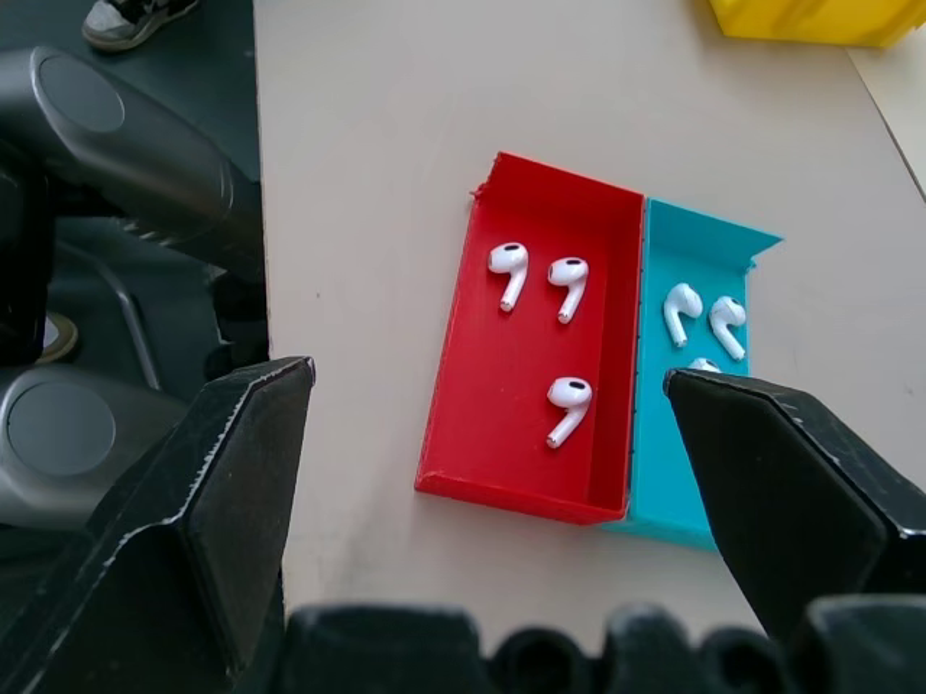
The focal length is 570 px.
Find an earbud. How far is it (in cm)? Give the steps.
Position in the image: (570, 393)
Endpoints: (569, 378), (569, 434)
Span in the image = 434 - 378 = 56 px
Actual span ≈ 2.4 cm
Depth = focal length · actual span / span in the image = 570 · 2.4 / 56 = 24.4 cm
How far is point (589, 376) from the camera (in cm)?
25.6
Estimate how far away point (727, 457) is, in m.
0.084
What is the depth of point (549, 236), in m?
0.283
